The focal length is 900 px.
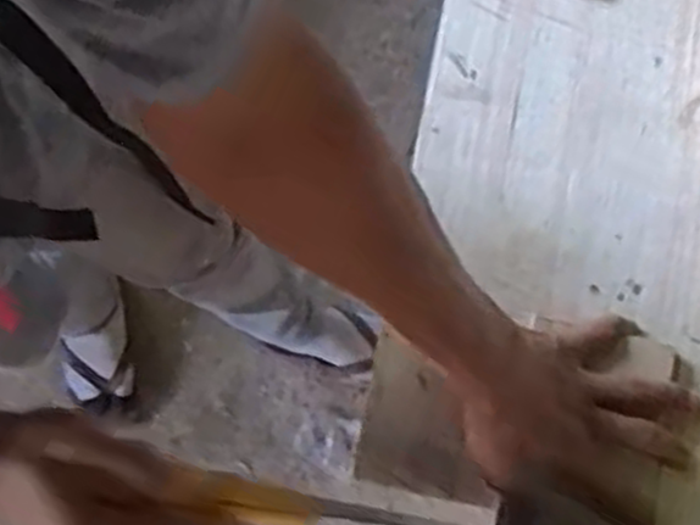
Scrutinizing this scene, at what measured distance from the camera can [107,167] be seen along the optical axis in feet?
2.336

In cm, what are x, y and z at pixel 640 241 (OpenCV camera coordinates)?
(19.9, -1.4, 61.4)

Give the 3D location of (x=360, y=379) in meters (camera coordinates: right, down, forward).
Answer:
(0.016, 0.182, 1.401)

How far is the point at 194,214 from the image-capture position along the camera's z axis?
2.758 ft

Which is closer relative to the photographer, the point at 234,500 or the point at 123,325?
the point at 234,500

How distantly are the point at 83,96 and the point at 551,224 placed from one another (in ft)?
1.066

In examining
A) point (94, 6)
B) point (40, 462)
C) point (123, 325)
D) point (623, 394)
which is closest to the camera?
point (94, 6)

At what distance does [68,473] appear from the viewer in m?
0.469

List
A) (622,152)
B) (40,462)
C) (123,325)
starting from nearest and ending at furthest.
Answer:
(40,462) < (622,152) < (123,325)

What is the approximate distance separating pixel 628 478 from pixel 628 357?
0.077 m

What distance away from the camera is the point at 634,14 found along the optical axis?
0.635 m

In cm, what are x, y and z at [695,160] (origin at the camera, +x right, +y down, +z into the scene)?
(23.9, -7.1, 62.0)

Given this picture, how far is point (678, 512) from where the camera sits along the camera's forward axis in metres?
0.571

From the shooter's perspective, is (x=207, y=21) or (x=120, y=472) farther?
(x=120, y=472)

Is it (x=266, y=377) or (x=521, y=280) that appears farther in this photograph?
(x=266, y=377)

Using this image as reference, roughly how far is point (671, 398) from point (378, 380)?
190 mm

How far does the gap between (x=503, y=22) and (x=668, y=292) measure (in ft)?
0.728

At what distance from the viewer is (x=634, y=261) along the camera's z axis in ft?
2.006

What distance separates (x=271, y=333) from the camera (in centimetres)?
129.7

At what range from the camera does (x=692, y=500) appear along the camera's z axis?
573 millimetres

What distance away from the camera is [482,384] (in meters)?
0.486

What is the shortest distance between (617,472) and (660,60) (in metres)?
0.286

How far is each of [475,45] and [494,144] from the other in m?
0.074
